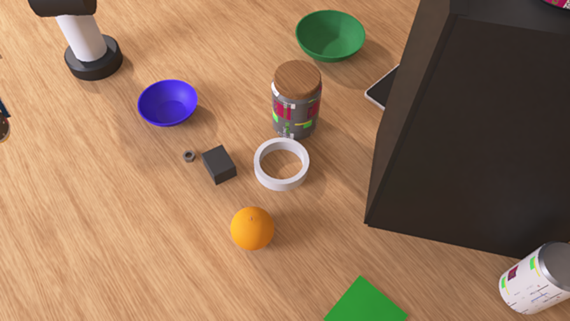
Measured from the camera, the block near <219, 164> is 70.7 centimetres away.
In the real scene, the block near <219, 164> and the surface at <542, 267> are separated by 48.0 centimetres, point to point.
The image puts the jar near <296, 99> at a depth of 67.8 centimetres.
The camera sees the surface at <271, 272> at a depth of 64.3 centimetres.
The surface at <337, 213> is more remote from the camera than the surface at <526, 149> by 24.6 centimetres.
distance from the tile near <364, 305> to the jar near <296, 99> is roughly 32.6 centimetres
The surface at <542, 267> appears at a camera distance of 53.0 centimetres.
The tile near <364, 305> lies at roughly 61.7 centimetres from the camera.
